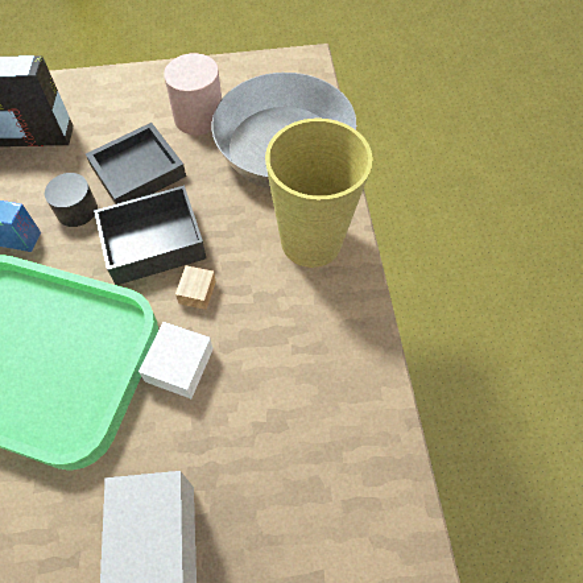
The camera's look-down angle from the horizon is 62°.
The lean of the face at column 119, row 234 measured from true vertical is 90°.
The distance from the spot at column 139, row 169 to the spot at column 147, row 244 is 3.4 in.
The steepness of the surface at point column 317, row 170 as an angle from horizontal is 84°.
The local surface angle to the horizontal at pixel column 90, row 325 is 0°.
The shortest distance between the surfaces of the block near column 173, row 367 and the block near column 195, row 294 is 1.1 in.
